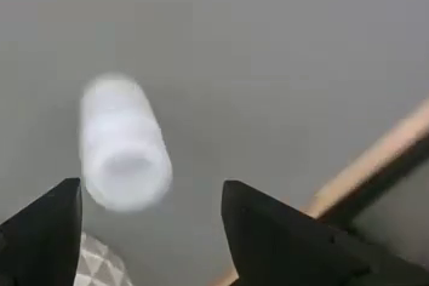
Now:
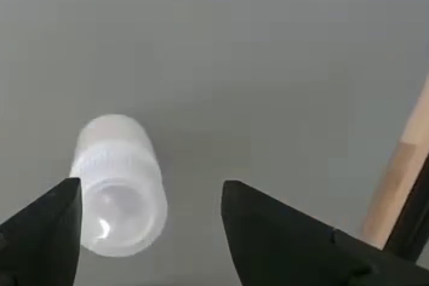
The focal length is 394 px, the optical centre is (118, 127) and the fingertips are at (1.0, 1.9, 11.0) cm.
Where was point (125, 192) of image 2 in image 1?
[131, 160]
